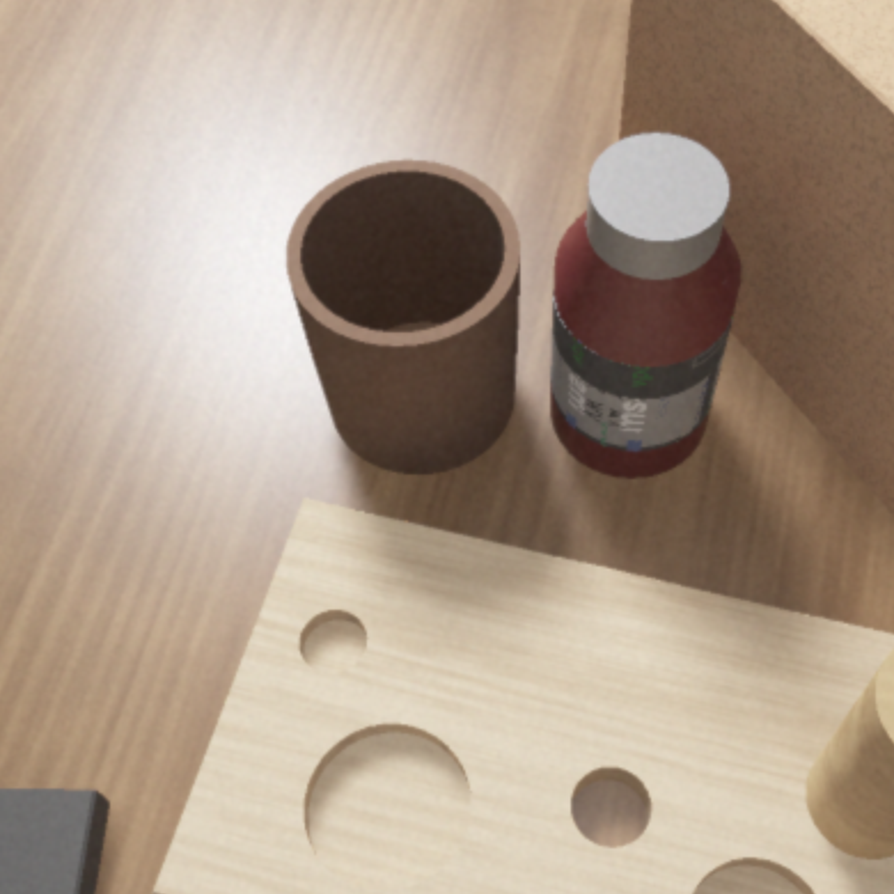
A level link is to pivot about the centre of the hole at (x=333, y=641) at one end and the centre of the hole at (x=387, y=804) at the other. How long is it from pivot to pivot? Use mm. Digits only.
42
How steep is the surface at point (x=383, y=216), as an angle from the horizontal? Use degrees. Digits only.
89
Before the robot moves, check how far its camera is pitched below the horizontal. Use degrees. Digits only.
60
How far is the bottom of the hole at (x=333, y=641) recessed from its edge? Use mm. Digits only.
7
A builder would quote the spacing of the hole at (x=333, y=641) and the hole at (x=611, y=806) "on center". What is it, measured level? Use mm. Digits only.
77
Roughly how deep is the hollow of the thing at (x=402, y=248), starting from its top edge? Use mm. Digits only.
61
